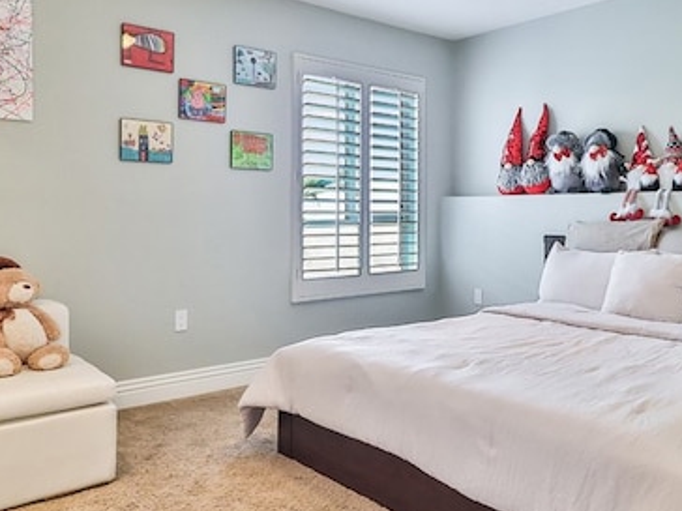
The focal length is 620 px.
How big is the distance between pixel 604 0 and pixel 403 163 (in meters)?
1.69

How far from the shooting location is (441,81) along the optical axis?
16.3 feet

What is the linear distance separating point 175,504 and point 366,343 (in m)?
0.97

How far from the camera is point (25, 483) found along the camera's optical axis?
2.29m

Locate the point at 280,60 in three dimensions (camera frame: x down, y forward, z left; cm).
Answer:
(-125, 403, 39)

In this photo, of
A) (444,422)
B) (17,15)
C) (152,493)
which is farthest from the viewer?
(17,15)

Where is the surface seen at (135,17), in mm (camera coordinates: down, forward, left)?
(-1304, 3455, 1126)

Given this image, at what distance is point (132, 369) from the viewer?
3501mm

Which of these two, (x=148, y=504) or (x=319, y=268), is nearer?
(x=148, y=504)

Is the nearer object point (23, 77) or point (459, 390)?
point (459, 390)

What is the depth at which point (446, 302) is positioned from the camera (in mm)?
4998

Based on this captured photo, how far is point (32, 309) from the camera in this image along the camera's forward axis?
2.70m

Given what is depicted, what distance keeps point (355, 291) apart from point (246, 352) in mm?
924

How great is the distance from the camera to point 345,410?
92.8 inches

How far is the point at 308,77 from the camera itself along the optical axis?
163 inches

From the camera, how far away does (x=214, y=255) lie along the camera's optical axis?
3802 mm

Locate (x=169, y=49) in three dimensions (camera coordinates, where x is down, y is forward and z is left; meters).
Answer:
(-1.17, 3.57, 0.97)

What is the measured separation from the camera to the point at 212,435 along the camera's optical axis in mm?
3034

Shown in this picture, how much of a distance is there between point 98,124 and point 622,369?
2.79 meters

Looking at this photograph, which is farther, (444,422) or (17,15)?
(17,15)

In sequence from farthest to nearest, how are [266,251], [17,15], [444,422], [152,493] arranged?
[266,251], [17,15], [152,493], [444,422]

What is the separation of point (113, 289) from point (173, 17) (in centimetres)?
158

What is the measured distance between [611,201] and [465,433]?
252 centimetres
